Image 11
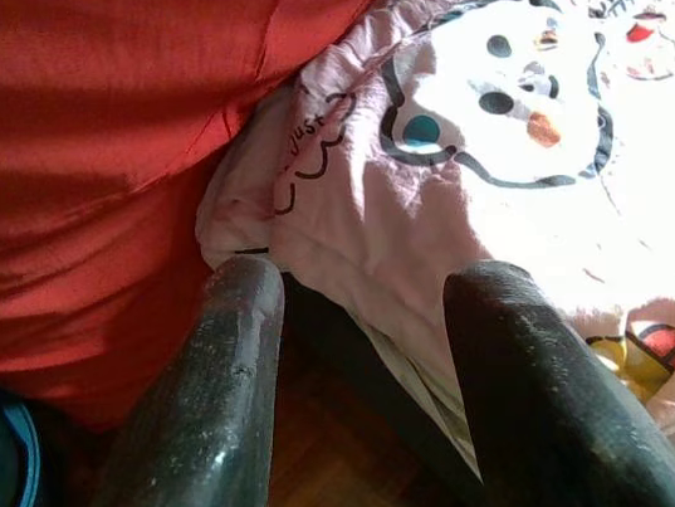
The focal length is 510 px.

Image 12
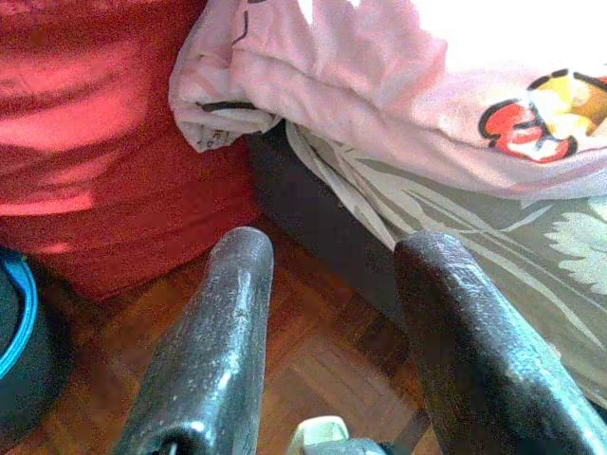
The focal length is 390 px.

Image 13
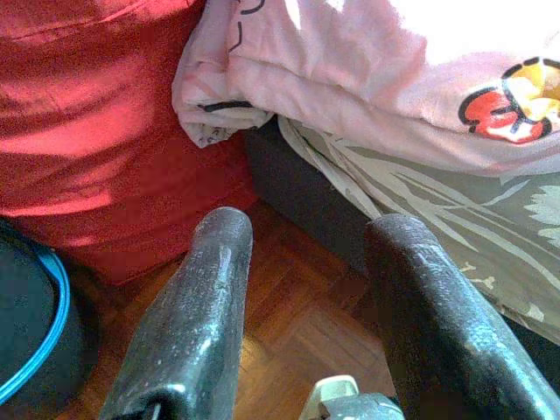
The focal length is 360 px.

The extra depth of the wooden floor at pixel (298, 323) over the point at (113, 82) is two hundred seventeen millimetres.
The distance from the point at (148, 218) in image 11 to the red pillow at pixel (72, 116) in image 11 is two hundred twenty-five millimetres.
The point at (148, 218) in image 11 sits four hundred fifty-nine millimetres from the camera.
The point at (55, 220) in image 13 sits four hundred twenty-eight millimetres from the camera.
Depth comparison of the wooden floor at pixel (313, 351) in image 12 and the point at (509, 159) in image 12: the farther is the wooden floor at pixel (313, 351) in image 12.
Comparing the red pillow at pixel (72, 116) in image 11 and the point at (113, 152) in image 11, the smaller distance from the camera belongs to the red pillow at pixel (72, 116) in image 11.
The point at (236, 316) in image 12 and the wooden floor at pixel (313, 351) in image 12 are five hundred forty-seven millimetres apart.
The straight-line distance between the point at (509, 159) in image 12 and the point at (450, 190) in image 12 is seventy-seven millimetres.
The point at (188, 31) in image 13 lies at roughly four hundred twenty-three millimetres from the camera.
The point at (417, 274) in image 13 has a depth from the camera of sixty-nine millimetres.
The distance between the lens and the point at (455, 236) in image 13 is three hundred forty-six millimetres.
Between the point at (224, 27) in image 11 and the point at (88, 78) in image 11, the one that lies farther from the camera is the point at (224, 27) in image 11.
